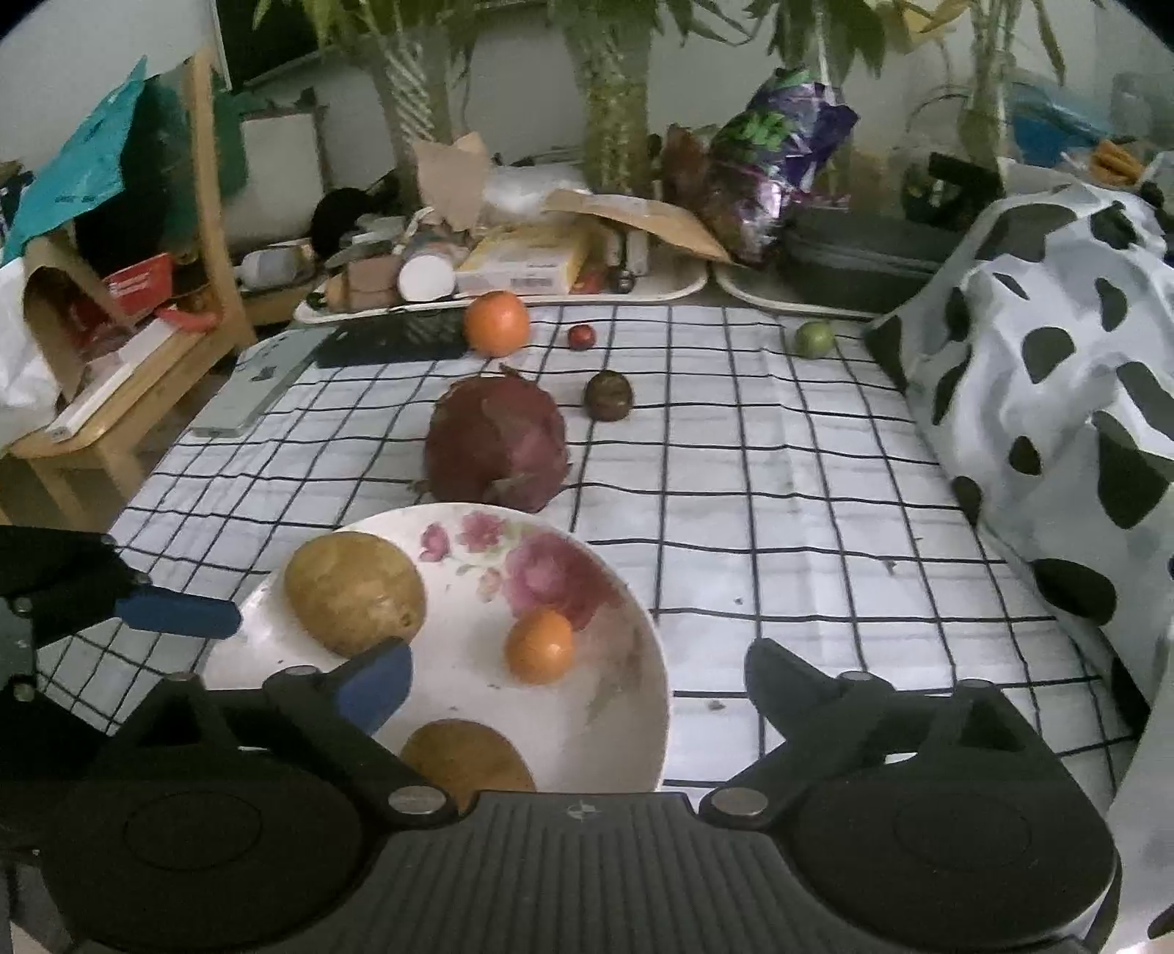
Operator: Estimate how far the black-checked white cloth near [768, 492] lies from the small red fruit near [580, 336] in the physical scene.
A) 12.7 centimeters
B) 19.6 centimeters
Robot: B
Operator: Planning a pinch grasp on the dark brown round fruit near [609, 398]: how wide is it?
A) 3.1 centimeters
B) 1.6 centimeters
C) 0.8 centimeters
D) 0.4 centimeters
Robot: A
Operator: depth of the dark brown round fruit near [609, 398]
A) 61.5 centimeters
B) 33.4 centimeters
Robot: B
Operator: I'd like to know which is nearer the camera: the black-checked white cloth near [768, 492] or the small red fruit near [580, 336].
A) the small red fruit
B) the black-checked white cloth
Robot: B
